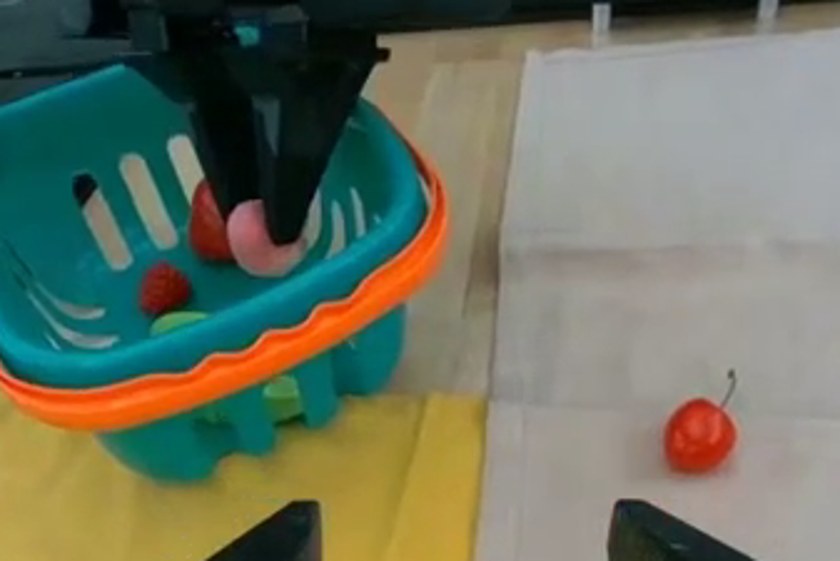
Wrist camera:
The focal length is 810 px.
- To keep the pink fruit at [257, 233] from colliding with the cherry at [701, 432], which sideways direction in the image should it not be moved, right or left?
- Right.
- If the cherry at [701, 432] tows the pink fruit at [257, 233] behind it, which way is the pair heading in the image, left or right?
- Right.
